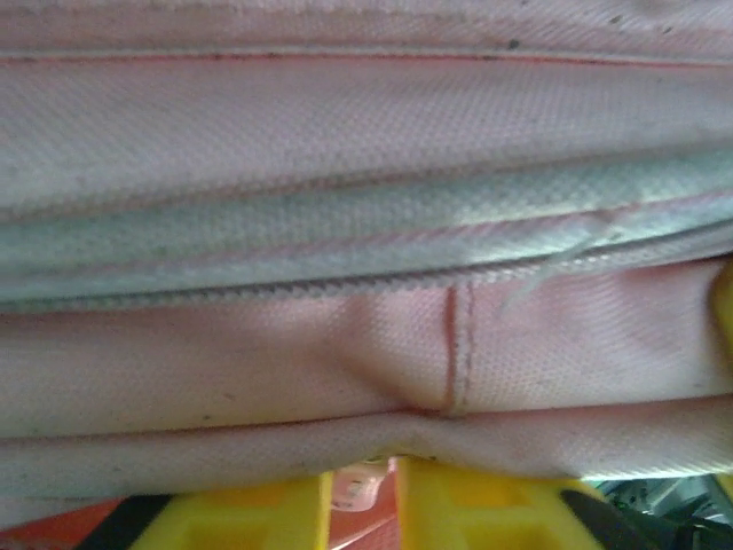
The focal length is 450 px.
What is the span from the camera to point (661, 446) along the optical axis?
0.065 meters

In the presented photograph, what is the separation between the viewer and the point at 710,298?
60 millimetres

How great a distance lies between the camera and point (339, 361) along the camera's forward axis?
0.063 m

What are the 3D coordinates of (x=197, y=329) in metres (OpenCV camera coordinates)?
(-0.022, 0.007, 0.060)

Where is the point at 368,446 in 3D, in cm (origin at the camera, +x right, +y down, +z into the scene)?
(0.1, 2.4, 6.5)

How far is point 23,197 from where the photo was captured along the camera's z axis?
0.051 m

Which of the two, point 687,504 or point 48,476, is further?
point 687,504

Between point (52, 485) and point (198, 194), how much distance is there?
47mm

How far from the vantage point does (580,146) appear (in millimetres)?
55

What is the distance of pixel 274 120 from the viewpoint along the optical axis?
54 mm

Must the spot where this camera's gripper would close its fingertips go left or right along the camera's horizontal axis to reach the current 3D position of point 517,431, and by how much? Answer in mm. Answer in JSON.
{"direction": "right", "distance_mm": 22}

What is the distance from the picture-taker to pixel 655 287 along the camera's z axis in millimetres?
62

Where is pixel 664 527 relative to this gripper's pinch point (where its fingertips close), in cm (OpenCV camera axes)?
(28.3, 19.7, 32.0)

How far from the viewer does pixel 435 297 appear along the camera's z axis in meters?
0.060

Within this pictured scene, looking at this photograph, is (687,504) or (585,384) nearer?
(585,384)

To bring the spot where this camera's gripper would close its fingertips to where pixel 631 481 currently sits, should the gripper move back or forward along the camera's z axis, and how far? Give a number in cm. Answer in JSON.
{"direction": "forward", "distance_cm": 40.4}

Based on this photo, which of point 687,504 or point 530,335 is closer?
point 530,335

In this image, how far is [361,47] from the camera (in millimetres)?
57

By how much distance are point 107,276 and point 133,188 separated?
0.012m

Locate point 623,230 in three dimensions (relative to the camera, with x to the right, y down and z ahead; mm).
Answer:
(34, -6, 57)

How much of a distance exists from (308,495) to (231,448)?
1.3 centimetres

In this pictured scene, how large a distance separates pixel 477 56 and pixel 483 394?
0.046m

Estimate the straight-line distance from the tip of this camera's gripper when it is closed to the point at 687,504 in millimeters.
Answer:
681

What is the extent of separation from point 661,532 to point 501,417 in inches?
18.99
